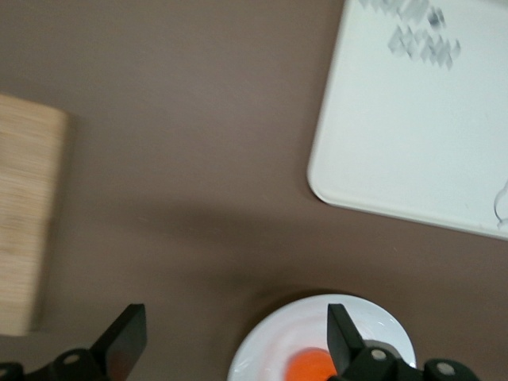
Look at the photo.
- What side-to-side motion aligns the claw with the orange at (308,367), in cm? Answer in a sentence.
- Seen from the wrist camera, the orange at (308,367) is offset from the fingertips by 7.1 cm to the right.
- Given the gripper's current pointing direction, how far ahead of the fingertips is the plate at (271,355), in cm? Answer in a sentence.
- Looking down the gripper's axis, the fingertips are behind the plate at (271,355) by 19.0 cm.
- In gripper-forward terms, how far away is the orange at (308,367) from the tips, in cm? Answer in a sentence.
- The fingertips would draw level with the orange at (308,367) after a forward move of 18.4 cm.
